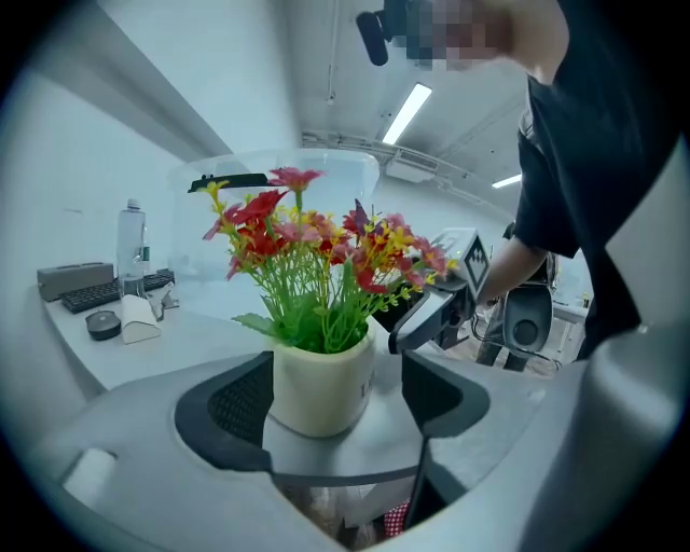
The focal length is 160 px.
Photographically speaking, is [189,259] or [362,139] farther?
[362,139]

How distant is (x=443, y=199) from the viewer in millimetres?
3643

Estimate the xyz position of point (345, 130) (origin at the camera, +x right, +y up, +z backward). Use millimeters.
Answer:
(103, 2735, -2536)

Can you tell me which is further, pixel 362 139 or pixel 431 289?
pixel 362 139

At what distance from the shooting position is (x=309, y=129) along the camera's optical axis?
2.30 metres

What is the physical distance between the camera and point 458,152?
2.68 meters

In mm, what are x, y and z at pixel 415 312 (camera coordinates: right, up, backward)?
(71, -37, -143)

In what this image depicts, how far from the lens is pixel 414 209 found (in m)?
3.61

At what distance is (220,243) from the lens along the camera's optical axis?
816mm

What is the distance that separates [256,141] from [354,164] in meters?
1.42

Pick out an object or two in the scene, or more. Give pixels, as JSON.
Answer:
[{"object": "cream pot", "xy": [322, 388]}]

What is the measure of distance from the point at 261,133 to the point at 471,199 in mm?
4899

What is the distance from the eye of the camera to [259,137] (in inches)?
41.49

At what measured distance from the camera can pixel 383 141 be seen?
2.19 m

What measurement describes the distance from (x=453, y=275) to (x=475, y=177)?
4476mm

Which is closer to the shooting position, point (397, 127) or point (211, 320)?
point (211, 320)

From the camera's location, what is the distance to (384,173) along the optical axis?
343.3cm

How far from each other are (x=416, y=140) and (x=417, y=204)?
146.7 centimetres
